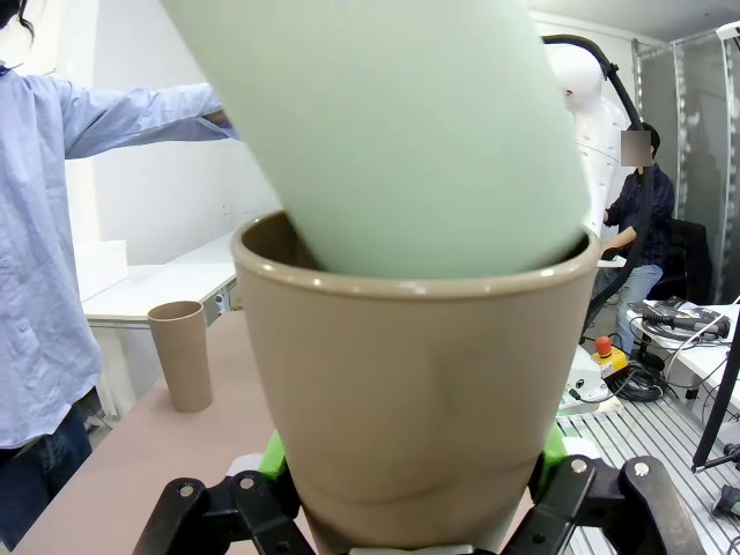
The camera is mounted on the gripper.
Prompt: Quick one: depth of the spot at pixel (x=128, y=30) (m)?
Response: 1.730 m

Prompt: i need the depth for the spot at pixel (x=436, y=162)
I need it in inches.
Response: 2.6 in

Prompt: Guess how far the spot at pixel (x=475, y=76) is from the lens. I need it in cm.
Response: 6.1 cm

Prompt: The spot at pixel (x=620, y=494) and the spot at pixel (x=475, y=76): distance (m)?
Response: 0.098 m

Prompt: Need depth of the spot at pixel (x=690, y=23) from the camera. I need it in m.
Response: 2.369 m

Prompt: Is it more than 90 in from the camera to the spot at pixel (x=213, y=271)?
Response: nope

